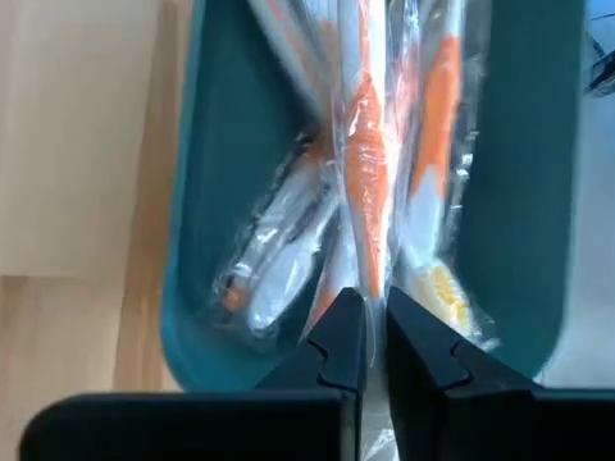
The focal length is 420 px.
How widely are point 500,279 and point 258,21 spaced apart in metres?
0.147

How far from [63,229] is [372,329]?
12.1 centimetres

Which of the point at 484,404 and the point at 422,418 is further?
the point at 422,418

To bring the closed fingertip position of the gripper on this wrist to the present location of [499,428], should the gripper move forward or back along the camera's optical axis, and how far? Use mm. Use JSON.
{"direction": "back", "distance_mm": 68}

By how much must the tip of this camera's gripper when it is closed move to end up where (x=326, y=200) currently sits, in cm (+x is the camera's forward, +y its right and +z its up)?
(4.3, -1.1, 2.9)

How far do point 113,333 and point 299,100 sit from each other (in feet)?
0.384

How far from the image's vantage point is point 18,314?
0.148 m

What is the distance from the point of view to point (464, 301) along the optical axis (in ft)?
0.474

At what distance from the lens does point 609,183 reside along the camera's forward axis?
170.8 centimetres

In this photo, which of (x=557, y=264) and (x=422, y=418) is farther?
(x=557, y=264)

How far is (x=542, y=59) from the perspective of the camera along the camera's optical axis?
16.5 cm

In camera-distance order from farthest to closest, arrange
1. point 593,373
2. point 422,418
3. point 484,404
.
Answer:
point 593,373 > point 422,418 > point 484,404

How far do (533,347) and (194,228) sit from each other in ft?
0.452

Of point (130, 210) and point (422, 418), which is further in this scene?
point (130, 210)

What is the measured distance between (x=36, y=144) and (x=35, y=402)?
3.55 inches

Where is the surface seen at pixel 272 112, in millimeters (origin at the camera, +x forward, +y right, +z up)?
(179, -15, 51)

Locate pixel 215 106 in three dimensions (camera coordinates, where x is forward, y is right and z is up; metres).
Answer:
(0.171, -0.037, 0.050)

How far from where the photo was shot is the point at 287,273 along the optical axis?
13.6cm

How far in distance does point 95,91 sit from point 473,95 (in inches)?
6.01

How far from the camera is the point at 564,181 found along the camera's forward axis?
155 millimetres

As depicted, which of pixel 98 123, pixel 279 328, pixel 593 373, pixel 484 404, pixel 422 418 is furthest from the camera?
pixel 593 373

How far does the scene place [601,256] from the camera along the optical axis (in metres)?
1.685

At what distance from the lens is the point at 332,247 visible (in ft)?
0.448

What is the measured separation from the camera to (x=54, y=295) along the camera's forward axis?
152 millimetres

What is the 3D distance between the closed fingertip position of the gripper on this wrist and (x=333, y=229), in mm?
38

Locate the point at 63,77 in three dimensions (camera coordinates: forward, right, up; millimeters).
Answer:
(153, -87, 55)

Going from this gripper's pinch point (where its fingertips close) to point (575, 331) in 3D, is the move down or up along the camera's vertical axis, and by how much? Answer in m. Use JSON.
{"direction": "down", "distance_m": 0.394}
